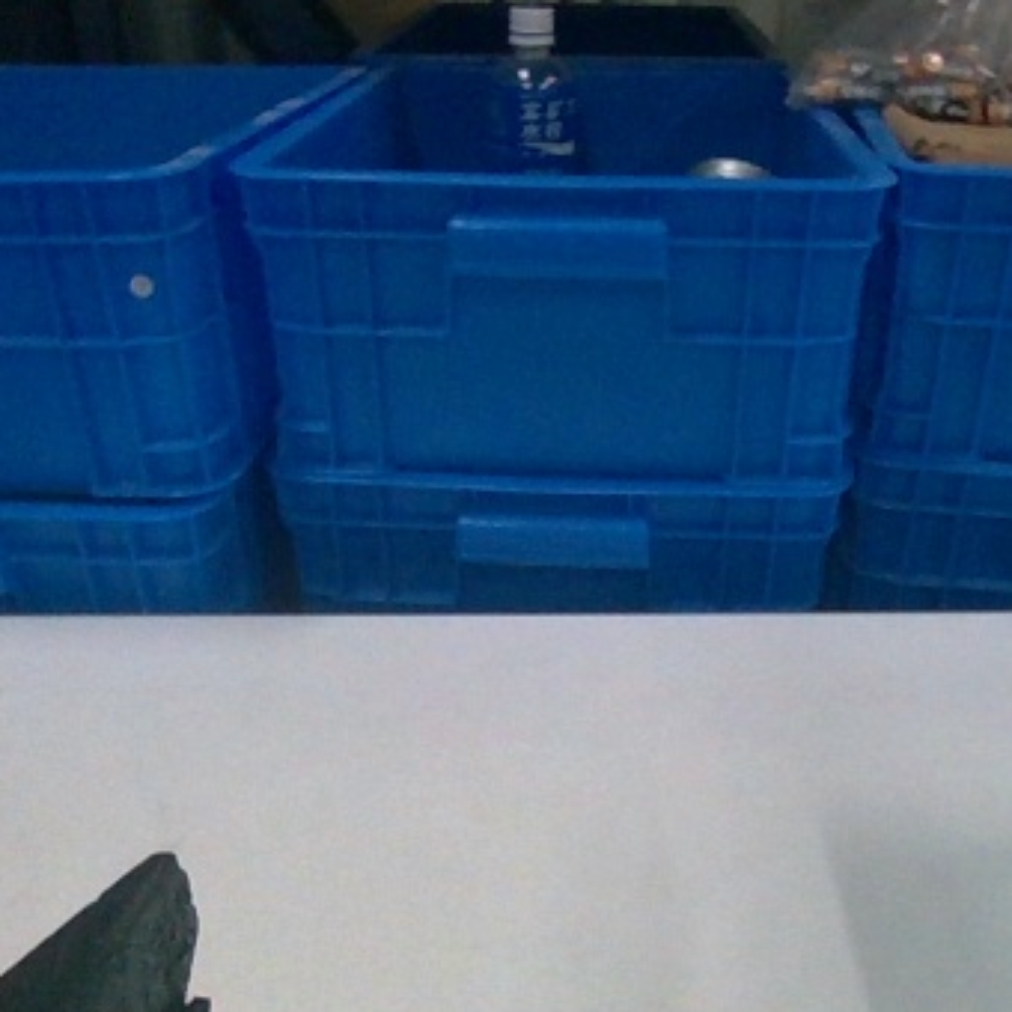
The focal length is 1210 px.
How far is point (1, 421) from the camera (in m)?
0.582
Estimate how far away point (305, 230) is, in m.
0.573
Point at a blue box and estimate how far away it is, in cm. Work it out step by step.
Position in the image: (632, 316)
Endpoints: (265, 267), (863, 273)
Size in pixels = √((863 − 265)² + (273 − 267)²) = 598 px
Actual size ≈ 29.0 cm
Distance = focal length × actual size / size in pixels = 1210 × 29.0 / 598 = 58.7 cm
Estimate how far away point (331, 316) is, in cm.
59.7
